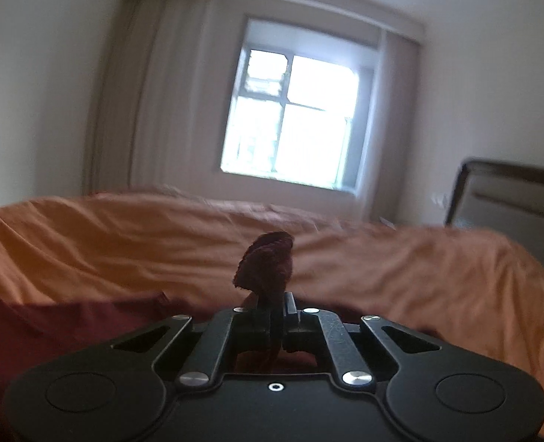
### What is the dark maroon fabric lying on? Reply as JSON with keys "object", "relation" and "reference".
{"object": "dark maroon fabric", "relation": "on", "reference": "orange sheet"}

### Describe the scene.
A black gripper reaches over a bed in a dim room, with a bunched-up piece of dark maroon fabric rising at its fingertips. The bed has a rumpled orange sheet, and a dark headboard stands at the right. Behind it, a bright window is set in a recess with pale curtains at its sides.

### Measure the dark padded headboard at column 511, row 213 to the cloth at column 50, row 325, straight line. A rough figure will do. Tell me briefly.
178 cm

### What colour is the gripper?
The gripper is black.

